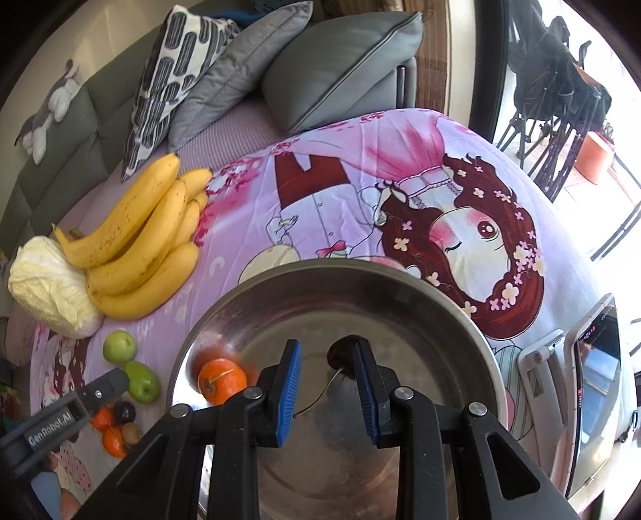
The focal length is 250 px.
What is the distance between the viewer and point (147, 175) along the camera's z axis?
17.6 centimetres

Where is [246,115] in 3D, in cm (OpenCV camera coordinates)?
(-15.8, -33.5, 39.2)

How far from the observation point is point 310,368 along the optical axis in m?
0.173

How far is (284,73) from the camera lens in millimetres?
304

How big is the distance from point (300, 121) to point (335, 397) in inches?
14.39

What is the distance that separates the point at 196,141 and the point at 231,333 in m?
0.428

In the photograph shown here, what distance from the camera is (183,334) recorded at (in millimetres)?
200

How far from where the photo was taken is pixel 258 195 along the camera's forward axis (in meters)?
0.269

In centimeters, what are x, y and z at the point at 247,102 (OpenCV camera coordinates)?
(-16.9, -39.5, 41.4)

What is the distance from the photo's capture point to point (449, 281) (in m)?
0.173

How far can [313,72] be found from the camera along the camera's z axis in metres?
0.272

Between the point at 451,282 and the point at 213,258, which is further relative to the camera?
the point at 213,258

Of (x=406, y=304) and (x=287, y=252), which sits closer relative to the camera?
(x=406, y=304)

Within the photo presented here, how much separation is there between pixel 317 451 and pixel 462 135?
0.390 m

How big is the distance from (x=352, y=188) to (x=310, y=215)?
0.054 m

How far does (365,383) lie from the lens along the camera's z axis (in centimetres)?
8.7

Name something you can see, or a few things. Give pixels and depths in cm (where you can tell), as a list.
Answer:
- stand [542,387]
- dark stemmed fruit [340,353]: 15.1 cm
- steel bowl [400,275]: 15.4 cm

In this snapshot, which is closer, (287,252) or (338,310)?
(338,310)
